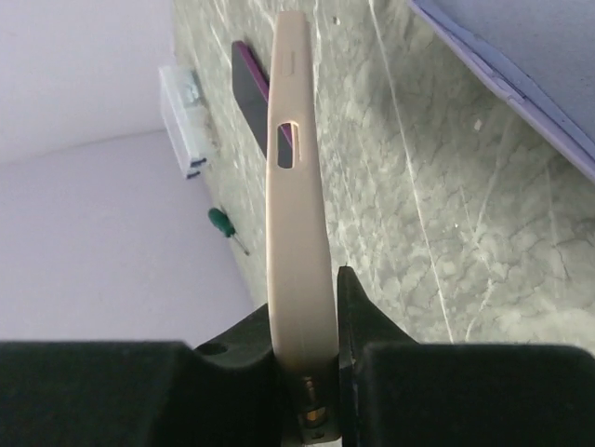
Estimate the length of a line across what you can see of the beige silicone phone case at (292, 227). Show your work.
Physical size ≈ 1.2 cm
Edges: (266, 230), (324, 224)
Apparent size = sqrt((324 - 266)^2 + (230 - 224)^2) = 58 px
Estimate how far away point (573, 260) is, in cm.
13.2
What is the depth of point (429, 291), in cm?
21.8
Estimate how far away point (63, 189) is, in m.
0.785
